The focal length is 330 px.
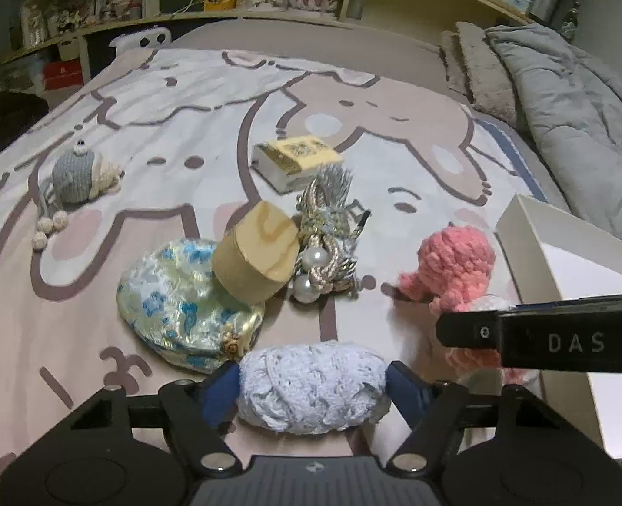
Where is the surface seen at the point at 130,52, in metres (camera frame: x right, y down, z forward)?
(-0.365, -0.424, 0.497)

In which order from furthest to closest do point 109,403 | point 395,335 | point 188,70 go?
point 188,70 > point 395,335 > point 109,403

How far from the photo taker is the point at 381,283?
0.25 meters

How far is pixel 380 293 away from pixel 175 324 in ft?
0.49

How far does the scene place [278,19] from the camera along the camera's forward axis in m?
0.90

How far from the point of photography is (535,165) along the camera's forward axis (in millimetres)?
537

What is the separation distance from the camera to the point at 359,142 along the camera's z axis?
381 mm

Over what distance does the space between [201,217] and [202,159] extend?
8.8 cm

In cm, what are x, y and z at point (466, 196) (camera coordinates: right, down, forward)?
(18.6, -7.3, 35.6)

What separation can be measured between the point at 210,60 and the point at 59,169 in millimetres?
411

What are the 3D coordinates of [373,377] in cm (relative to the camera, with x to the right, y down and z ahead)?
(3.1, 6.1, 15.0)

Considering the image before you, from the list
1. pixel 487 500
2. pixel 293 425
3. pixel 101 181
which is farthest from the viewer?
pixel 101 181

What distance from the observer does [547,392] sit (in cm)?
18.7

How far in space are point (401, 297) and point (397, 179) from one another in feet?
0.53

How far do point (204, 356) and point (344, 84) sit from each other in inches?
20.22

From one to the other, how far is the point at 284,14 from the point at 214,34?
1.168ft

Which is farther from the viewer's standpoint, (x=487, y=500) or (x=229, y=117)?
(x=229, y=117)

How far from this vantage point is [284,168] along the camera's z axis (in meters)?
0.28

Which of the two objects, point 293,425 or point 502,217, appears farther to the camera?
point 502,217

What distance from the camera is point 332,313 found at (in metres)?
0.22

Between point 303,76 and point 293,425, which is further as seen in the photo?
point 303,76

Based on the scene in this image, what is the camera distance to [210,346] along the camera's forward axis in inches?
6.18

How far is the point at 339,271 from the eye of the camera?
21.2cm
